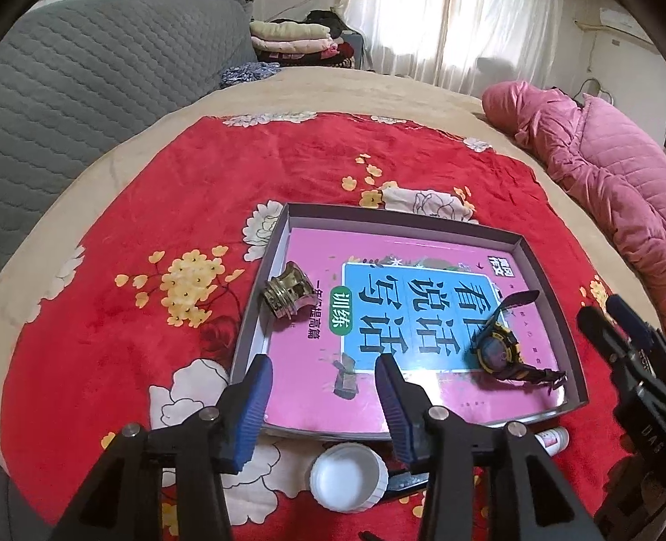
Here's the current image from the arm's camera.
Query: What distance separates pixel 551,194 from the camera? [inches] Leave out the unit.
Result: 20.0
Query: Between pixel 497,340 and pixel 557,292, what's the distance? [inches] Leave out the unit.
Result: 7.8
Query: What's the distance from my viewpoint to pixel 490,447? [inches] Leave out the unit.
Result: 2.3
Query: Based on this photo, what's the distance between pixel 312,514 and pixel 139,307? [inches] Leave out the unit.
Result: 9.3
Query: Please report the distance between the lens and pixel 428,109. [inches] Leave out the unit.
Result: 31.4
Query: How distant is pixel 428,109 from pixel 551,194? [inches] Leave out the unit.
Result: 20.1
